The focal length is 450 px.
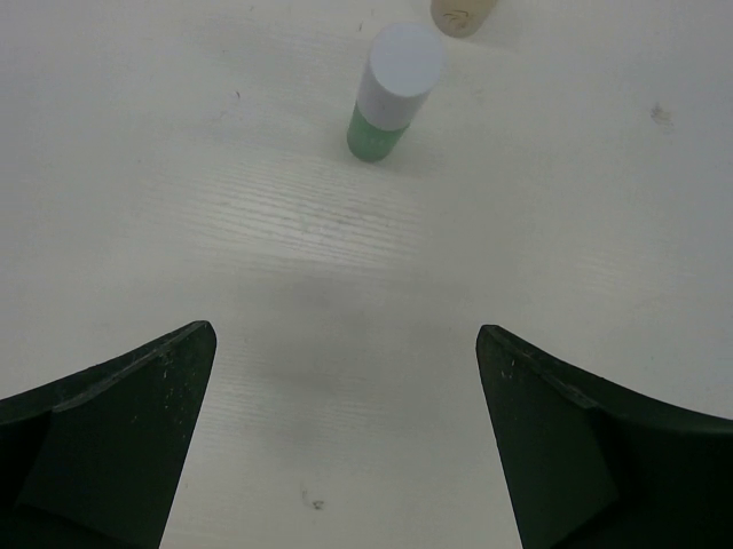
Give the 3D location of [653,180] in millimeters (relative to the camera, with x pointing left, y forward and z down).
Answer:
(-205, 313, -72)

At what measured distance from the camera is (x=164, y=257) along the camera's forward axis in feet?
0.907

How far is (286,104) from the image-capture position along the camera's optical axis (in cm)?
28.2

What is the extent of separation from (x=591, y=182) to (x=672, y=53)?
110 mm

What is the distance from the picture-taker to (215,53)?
27.6cm

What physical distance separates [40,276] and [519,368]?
0.283 metres

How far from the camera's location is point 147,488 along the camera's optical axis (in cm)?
10.5

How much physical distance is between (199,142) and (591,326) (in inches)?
11.35

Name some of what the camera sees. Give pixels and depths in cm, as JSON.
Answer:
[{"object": "white cap", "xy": [387, 101], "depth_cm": 18.6}]

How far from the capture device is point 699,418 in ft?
0.240

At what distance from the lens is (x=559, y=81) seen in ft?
0.993

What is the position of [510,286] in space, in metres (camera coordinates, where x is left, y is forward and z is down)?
(-0.100, 0.303, 0.003)

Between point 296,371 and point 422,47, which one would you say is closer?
point 422,47

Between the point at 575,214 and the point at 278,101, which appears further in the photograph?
the point at 575,214

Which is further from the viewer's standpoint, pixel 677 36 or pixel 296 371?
pixel 677 36

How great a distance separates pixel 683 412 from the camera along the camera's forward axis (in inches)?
3.01

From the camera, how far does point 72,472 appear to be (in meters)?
0.079

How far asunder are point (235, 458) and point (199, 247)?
0.136m
